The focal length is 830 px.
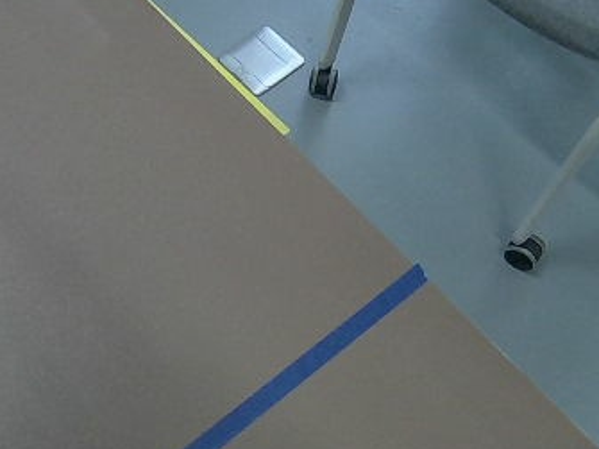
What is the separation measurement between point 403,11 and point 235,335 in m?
1.336

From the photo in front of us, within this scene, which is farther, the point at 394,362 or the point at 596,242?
the point at 596,242

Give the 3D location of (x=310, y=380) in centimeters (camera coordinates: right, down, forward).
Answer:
(0.5, 7.2, 38.4)

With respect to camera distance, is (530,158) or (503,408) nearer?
(503,408)

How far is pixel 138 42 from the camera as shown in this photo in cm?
47.5

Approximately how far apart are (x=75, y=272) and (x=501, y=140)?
3.932 ft

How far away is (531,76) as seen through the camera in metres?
1.568

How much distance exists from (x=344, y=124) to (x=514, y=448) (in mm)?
1159

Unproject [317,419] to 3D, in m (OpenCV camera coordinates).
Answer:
(0.008, 0.089, 0.375)

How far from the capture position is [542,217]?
1316mm

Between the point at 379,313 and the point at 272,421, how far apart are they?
74mm

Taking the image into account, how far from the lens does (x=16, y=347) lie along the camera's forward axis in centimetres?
38.5

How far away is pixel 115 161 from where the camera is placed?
1.433 ft

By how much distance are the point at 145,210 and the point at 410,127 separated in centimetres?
112.4

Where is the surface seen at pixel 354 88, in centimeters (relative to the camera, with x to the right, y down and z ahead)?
(9.9, -24.6, 153.6)

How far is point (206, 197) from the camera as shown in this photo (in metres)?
0.428

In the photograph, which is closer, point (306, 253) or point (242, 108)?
point (306, 253)

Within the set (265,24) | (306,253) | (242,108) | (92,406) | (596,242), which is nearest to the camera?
(92,406)

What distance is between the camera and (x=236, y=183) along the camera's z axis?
433mm

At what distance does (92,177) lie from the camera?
43.1 centimetres

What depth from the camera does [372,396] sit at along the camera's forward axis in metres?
0.382

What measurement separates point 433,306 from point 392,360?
3.5cm

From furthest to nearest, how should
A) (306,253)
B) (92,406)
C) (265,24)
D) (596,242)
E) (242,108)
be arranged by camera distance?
1. (265,24)
2. (596,242)
3. (242,108)
4. (306,253)
5. (92,406)
